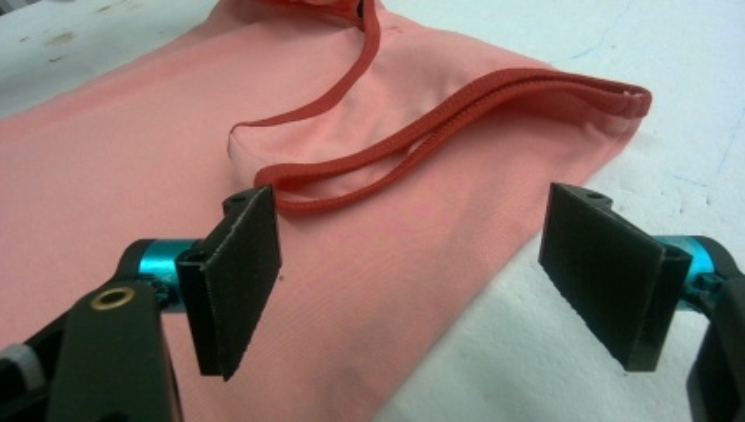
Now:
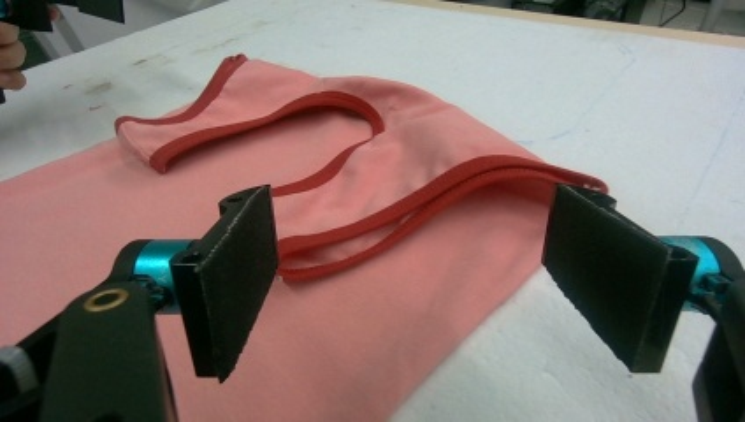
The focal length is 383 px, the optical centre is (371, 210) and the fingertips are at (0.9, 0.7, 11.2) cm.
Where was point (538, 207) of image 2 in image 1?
[566, 127]
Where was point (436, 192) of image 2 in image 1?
[450, 113]
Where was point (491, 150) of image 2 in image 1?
[509, 63]
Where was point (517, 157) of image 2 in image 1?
[540, 69]
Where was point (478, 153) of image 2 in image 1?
[496, 67]
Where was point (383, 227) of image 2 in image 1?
[391, 156]
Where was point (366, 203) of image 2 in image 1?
[369, 132]
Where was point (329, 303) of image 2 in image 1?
[335, 240]
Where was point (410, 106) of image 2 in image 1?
[413, 28]
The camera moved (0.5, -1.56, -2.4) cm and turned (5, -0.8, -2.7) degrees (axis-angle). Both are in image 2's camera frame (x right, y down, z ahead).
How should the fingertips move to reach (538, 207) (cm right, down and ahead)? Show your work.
Match in image 1: (566, 127)
Lens distortion: small
With the camera's turn undone = (566, 127) rotated by (-5, 0.8, 2.7) degrees = (573, 170)
Parallax in y = 170 − 207 = -37 px
Pixels from centre = 170 − 210 = -40 px
Depth = (focal length × move down − pixels from centre × move ahead) / parallax = (383 × (-1.56) − (-40) × (-2.4)) / (-37) = (-597.48 − 96) / (-37) = -693.48 / (-37) = 18.7 cm
Right of the camera = (x − centre x) × depth / focal length = (538 − 371) × 18.7 / 383 = 8.2 cm
Down from the camera = (y − centre y) × depth / focal length = (207 − 210) × 18.7 / 383 = -0.1 cm
Offset = (right, down, depth) − fingertips = (8.2, -0.1, 18.7) − (0.9, 0.7, 11.2) = (7.3, -0.8, 7.5) cm
If I closed now, would that point be between the fingertips? no
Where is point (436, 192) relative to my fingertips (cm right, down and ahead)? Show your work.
Match in image 1: (450, 113)
Lens distortion: small
With the camera's turn undone = (450, 113) rotated by (-5, 0.8, 2.7) degrees = (458, 152)
Parallax in y = 152 − 192 = -40 px
Pixels from centre = 152 − 210 = -58 px
Depth = (focal length × move down − pixels from centre × move ahead) / parallax = (383 × (-1.56) − (-58) × (-2.4)) / (-40) = (-597.48 − 139.2) / (-40) = -736.68 / (-40) = 18.4 cm
Right of the camera = (x − centre x) × depth / focal length = (436 − 371) × 18.4 / 383 = 3.1 cm
Down from the camera = (y − centre y) × depth / focal length = (192 − 210) × 18.4 / 383 = -0.9 cm
Offset = (right, down, depth) − fingertips = (3.1, -0.9, 18.4) − (0.9, 0.7, 11.2) = (2.2, -1.6, 7.2) cm
If I closed now, would that point be between the fingertips? no
